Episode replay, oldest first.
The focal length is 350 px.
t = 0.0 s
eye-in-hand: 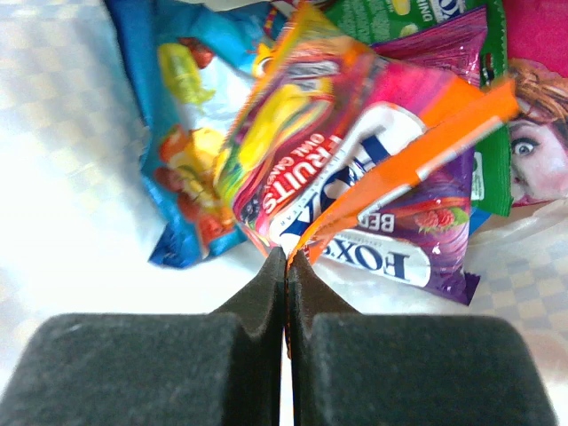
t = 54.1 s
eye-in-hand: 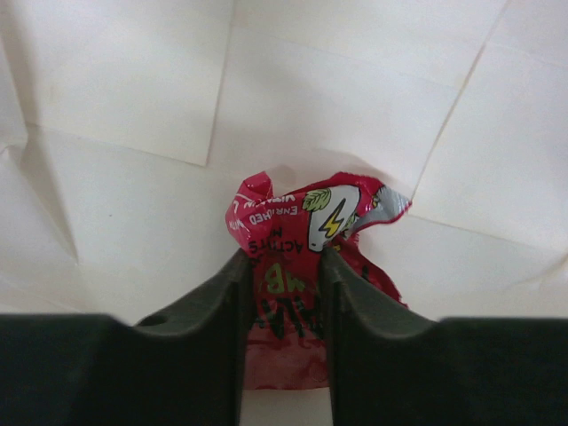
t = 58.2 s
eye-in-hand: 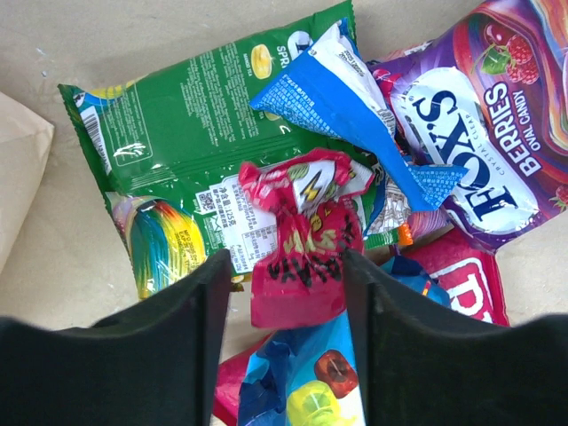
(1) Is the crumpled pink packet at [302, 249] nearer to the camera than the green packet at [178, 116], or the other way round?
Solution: the crumpled pink packet
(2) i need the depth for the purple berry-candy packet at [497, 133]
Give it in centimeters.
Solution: 17.7 centimeters
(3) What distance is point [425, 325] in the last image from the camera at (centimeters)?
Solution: 6.7 centimeters
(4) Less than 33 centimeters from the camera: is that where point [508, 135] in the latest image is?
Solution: yes
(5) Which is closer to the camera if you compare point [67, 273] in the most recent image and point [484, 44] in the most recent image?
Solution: point [484, 44] in the most recent image
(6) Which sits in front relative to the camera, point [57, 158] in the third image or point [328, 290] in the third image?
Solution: point [328, 290] in the third image
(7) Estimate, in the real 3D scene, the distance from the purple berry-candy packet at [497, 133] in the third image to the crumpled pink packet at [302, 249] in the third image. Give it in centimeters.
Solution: 11.9 centimeters
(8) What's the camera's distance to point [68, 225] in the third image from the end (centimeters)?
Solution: 18.2 centimeters
